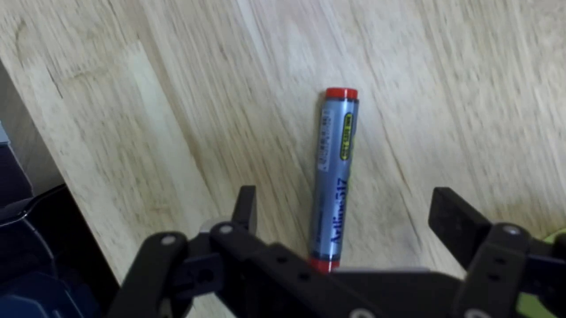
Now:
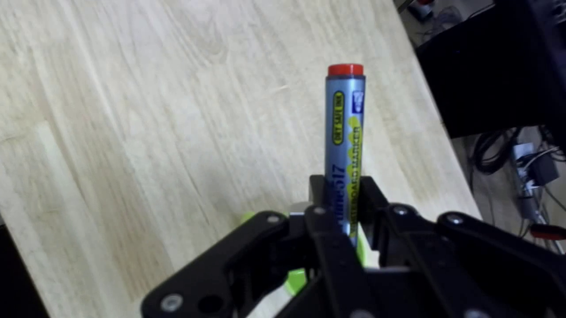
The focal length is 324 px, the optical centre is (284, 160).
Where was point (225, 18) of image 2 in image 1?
out of view
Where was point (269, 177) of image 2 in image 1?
[546, 165]
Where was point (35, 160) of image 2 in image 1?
[125, 116]
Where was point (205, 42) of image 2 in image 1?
out of view
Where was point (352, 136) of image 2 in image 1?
moved
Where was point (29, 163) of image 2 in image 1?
[116, 121]
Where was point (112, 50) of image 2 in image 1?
out of view
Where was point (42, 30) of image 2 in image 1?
out of view
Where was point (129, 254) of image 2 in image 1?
hidden
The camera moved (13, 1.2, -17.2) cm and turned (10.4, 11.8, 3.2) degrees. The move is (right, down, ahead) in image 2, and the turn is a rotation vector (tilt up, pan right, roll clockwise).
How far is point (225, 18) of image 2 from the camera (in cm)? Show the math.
Match in image 1: out of view, so can't triangulate
Depth by eye ≈ 38.5 cm
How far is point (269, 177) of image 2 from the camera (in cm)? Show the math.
Match in image 1: (546, 165)
Lens distortion: small
Corrected for the turn = (546, 165) rotated by (-10.4, -11.8, -3.2) degrees = (454, 209)
Disparity in x = 454 − 269 = 185 px
Pixels from centre = 454 − 284 = 170 px
Depth = (focal length × move right − pixels from centre × move ahead) / disparity = (324 × 13 − 170 × (-17.2)) / 185 = (4212 − (-2924)) / 185 = 7136 / 185 = 38.6 cm
